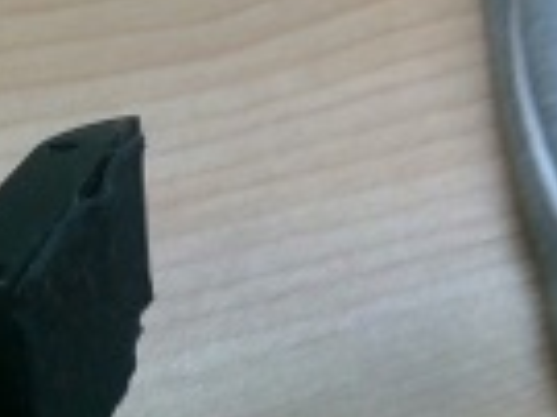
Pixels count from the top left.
More than 6 cm between the camera and the point at <154, 348>? Format: JSON
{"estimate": true}
From the viewpoint of this shot, is the point at <175, 43> under 10 cm away? Format: JSON
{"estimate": false}
What is the true 3D distance from the point at <542, 179> to the point at <443, 319>? Answer in centimetres. Format: JSON
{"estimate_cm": 3.2}
What's the camera depth reading for the point at <212, 101>? Answer in centimetres. Format: JSON
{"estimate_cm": 15.9}
